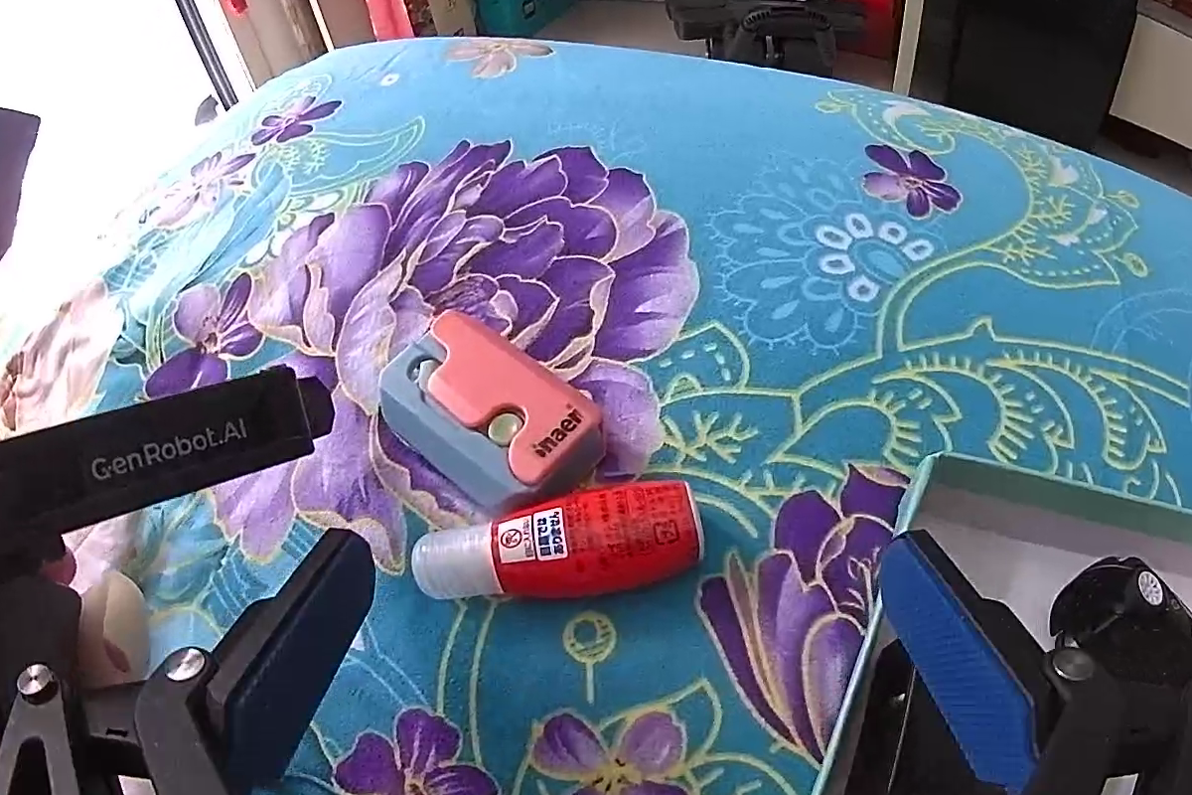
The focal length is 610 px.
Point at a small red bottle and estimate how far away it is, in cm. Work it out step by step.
Location: (567, 541)
Endpoints: (547, 501), (567, 600)
Span in pixels = sqrt((567 - 547)^2 + (600 - 501)^2) = 101 px
Physical span ≈ 2.6 cm
Depth = focal length * physical span / span in pixels = 610 * 2.6 / 101 = 15.7 cm
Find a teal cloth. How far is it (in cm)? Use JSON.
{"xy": [974, 295], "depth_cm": 19.5}
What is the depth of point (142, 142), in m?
1.311
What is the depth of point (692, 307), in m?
0.208
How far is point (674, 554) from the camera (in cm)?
14.5
